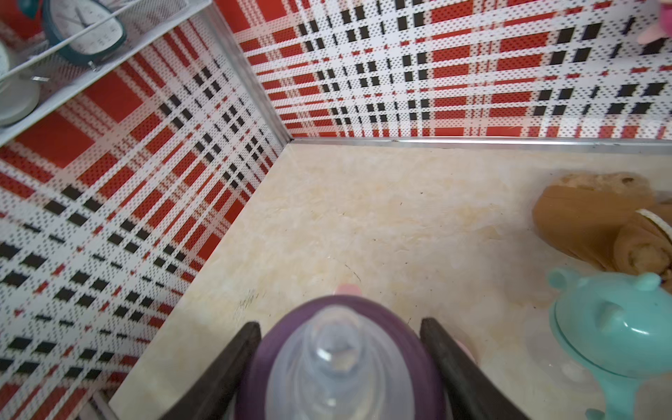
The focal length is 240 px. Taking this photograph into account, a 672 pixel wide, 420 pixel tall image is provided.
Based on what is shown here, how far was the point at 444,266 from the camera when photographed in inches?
15.91

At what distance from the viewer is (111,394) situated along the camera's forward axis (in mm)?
496

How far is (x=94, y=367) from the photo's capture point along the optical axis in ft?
1.563

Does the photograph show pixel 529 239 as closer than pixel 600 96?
Yes

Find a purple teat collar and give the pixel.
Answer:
[341, 363]

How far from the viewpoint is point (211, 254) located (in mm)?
661

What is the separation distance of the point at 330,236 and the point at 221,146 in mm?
397

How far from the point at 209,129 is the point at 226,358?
25.97 inches

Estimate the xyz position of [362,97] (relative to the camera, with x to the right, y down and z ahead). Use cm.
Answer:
(6.2, -26.2, 60.6)

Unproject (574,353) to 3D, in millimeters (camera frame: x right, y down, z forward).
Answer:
(206, 120, 204)

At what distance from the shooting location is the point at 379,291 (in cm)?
41.5

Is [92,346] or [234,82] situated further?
[234,82]

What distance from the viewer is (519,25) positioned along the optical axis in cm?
38.7

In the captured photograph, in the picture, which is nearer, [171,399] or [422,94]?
[171,399]

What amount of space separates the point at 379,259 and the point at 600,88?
47.7 cm

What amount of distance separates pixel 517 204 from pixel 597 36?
261 mm

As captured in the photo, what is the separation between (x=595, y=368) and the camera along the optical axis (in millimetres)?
193

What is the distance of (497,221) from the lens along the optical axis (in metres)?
0.421
